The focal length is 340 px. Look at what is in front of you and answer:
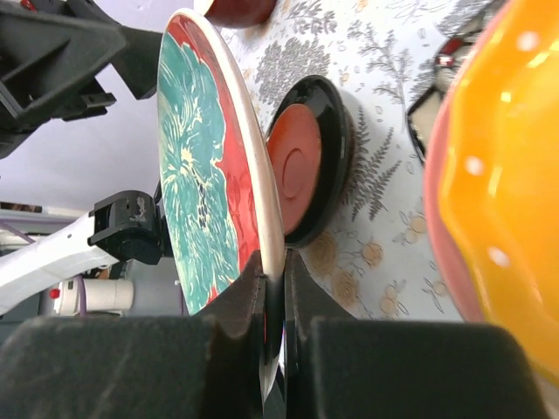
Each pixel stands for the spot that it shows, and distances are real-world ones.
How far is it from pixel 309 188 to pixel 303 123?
6.2cm

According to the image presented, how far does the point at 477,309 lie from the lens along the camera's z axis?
132 mm

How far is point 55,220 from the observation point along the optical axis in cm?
72.3

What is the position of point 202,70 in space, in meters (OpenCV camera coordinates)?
(-0.041, -0.075, 0.179)

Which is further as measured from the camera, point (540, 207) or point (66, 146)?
point (66, 146)

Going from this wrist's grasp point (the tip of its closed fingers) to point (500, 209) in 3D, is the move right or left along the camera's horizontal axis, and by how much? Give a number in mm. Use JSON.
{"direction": "right", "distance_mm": 88}

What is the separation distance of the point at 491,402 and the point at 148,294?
801mm

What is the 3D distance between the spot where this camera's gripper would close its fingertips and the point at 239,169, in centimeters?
4.7

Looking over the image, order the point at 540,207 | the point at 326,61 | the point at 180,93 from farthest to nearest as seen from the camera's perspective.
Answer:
the point at 326,61 > the point at 180,93 > the point at 540,207

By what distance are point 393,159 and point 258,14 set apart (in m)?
0.300

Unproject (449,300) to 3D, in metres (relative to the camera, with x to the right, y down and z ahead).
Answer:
(0.101, 0.052, 0.204)

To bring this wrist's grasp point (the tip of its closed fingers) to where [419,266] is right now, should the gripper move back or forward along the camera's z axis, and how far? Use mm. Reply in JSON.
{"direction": "forward", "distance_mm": 74}

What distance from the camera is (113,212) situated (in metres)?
0.434

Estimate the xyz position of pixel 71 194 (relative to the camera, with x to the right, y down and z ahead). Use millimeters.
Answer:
(-449, -41, 733)

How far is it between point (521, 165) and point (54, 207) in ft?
2.764

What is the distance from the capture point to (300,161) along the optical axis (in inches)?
12.06

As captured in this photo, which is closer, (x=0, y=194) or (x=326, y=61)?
(x=326, y=61)

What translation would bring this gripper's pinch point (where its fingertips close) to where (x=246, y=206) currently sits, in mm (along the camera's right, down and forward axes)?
(-15, -22, 18)

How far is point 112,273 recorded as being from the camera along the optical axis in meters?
0.890

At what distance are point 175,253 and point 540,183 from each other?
25.5 cm

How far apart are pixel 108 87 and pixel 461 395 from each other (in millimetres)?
716

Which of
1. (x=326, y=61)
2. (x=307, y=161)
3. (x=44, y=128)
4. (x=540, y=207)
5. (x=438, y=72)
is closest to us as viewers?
(x=540, y=207)

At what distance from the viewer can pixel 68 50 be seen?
8.23 inches

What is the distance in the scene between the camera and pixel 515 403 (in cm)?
2.9

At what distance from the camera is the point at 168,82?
23.2 cm

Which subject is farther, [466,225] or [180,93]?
[180,93]

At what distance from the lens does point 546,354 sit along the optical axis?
0.106m
